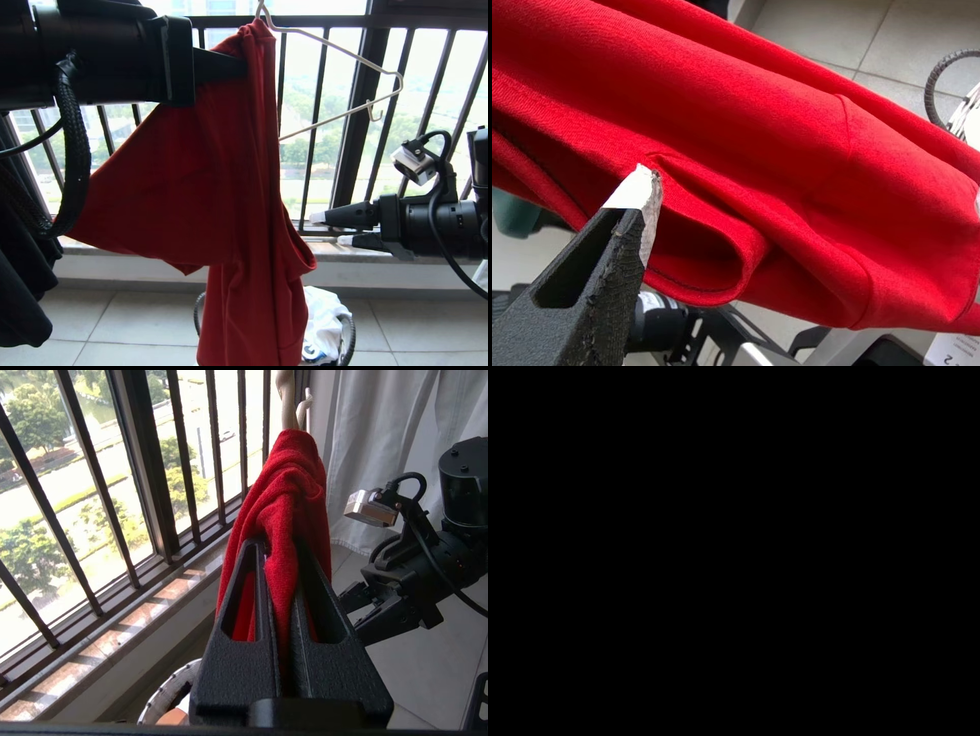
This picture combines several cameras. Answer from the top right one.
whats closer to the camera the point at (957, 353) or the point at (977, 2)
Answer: the point at (957, 353)
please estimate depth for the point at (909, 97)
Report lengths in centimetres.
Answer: 101.9 centimetres
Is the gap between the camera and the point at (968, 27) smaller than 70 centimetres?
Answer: no
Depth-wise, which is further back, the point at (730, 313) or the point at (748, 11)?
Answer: the point at (748, 11)
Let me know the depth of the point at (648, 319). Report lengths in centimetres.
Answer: 60.1 centimetres
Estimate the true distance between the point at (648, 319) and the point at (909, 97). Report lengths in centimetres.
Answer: 81.5 centimetres
